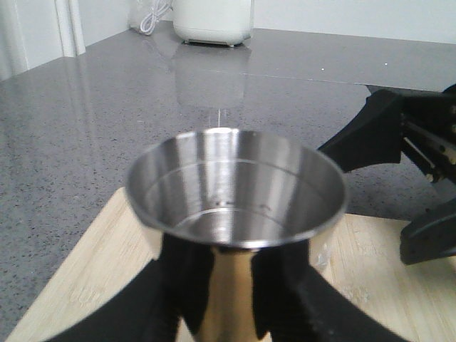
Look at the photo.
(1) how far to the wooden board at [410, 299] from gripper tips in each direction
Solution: Right 116 millimeters, down 90 millimeters, forward 78 millimeters
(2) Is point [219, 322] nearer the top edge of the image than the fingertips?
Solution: No
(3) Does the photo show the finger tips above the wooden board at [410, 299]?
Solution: Yes
